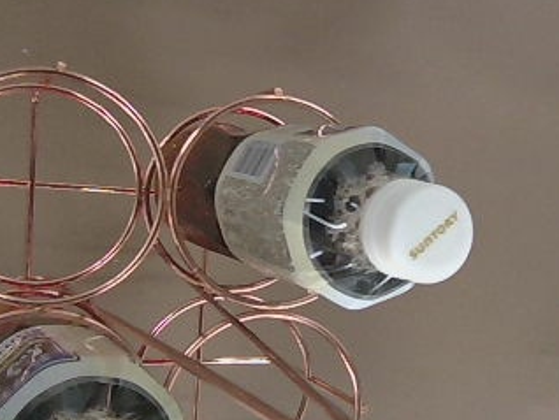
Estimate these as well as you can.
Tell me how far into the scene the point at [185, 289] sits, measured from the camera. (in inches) 19.9
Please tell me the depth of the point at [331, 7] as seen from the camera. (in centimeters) 52.5
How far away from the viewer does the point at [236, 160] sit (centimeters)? 32.0
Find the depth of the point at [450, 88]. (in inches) 21.7
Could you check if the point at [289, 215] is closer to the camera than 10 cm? No.
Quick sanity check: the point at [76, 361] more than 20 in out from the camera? No.
